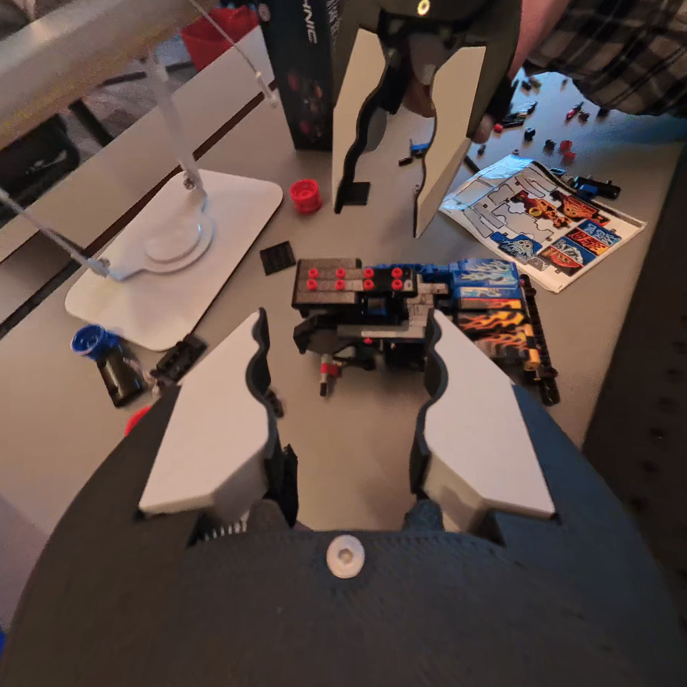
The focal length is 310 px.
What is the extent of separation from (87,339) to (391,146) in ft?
1.234

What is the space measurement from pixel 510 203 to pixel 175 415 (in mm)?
330

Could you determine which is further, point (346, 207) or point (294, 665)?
point (346, 207)

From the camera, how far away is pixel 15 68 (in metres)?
0.163

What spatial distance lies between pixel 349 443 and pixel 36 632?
0.185m

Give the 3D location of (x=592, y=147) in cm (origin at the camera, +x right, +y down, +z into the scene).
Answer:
(25.1, -19.8, 30.6)

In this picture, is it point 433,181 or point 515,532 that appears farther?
point 433,181

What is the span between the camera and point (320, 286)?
0.175m

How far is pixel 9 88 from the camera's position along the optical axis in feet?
0.546

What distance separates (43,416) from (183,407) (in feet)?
0.966

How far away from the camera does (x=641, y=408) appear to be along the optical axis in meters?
0.183

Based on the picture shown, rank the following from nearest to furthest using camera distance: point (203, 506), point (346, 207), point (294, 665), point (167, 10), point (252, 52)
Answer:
point (294, 665) < point (203, 506) < point (167, 10) < point (346, 207) < point (252, 52)

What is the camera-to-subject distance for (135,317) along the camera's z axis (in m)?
0.302

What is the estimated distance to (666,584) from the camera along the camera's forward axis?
0.482ft

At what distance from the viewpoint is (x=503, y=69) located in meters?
0.161

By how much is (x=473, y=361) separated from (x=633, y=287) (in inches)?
9.27

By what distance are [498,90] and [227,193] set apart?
0.296 m

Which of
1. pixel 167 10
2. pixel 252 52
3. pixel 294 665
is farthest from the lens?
pixel 252 52

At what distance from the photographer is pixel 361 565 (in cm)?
4.9

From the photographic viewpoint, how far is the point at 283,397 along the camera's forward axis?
9.64 inches

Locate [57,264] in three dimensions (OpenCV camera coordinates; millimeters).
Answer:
(-331, -92, 361)

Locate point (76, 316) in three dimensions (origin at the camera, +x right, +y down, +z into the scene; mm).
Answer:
(-269, -28, 314)
